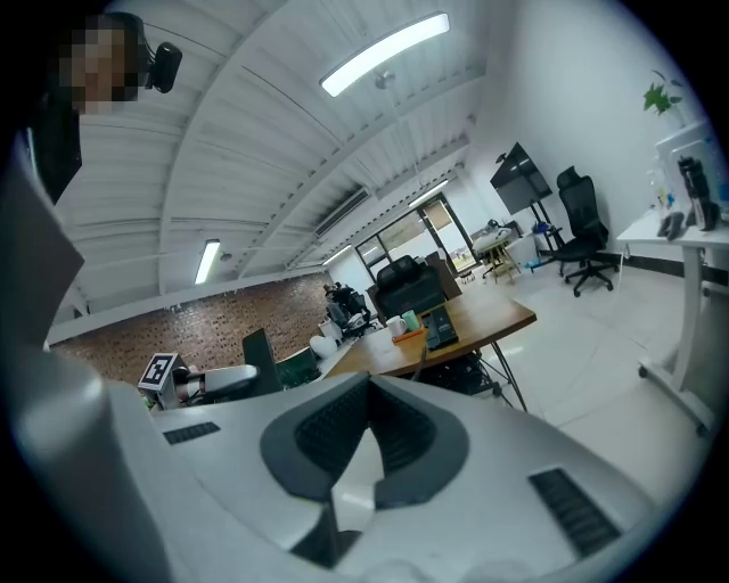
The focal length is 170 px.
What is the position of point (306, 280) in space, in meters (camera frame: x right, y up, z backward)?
(-1.806, 0.238, -4.979)

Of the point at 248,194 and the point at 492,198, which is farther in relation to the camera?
the point at 492,198

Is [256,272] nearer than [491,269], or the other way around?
[491,269]

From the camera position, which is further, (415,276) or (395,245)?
(395,245)

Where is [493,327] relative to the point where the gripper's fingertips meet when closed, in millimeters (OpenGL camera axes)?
(417, -73, -369)

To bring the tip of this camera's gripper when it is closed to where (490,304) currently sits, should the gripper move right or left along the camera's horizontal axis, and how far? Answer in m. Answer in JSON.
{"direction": "right", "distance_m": 0.526}

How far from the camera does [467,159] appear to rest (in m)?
2.969

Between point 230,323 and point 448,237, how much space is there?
5.291 m

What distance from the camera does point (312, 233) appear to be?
3.674m

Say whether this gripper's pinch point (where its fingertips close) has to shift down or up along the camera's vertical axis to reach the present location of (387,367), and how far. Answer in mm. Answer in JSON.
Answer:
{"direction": "down", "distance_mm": 252}

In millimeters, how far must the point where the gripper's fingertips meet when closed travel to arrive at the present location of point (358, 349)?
998

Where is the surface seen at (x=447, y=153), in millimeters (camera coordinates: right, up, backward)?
(1562, 2653, -2659)

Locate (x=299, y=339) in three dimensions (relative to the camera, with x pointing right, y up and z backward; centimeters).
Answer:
(-165.1, -124.5, -390.0)

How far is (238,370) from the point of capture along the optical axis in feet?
0.585

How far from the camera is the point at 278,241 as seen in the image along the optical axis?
130.01 inches

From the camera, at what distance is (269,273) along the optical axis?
4.010m

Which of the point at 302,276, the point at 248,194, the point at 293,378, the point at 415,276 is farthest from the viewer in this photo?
the point at 302,276

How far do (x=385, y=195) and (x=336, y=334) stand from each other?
142.40 inches

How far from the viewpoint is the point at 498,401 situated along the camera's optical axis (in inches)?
30.58

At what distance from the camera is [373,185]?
3.098m

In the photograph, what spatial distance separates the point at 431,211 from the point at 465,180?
3.908ft

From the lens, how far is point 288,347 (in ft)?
11.748

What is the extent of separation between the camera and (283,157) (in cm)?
155.4

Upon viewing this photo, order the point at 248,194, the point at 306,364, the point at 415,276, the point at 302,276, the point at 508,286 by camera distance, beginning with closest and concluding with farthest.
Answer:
the point at 415,276, the point at 248,194, the point at 508,286, the point at 306,364, the point at 302,276

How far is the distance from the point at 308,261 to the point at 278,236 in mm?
1512

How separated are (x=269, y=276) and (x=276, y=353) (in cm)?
191.7

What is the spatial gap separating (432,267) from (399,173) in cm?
295.4
